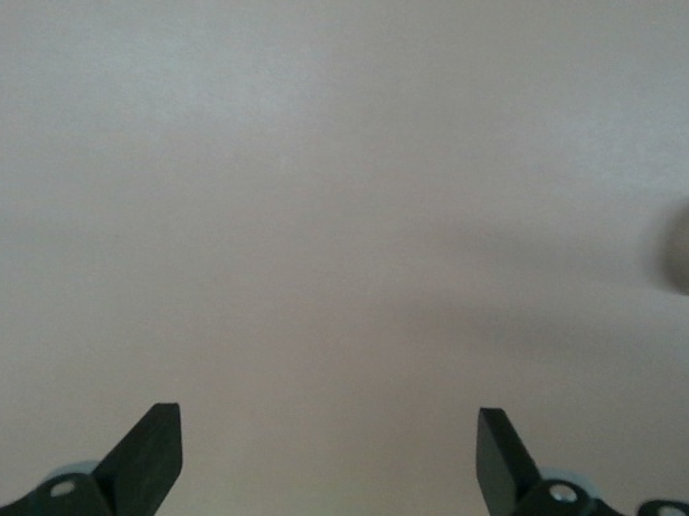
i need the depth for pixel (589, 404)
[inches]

It's roughly 24.9 inches from the lens.

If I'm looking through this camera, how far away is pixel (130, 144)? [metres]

About 0.598 metres from the camera.

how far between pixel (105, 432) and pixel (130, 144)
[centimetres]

Somewhere around 37.6 centimetres.

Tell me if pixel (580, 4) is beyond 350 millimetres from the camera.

yep

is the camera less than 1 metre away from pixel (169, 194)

yep

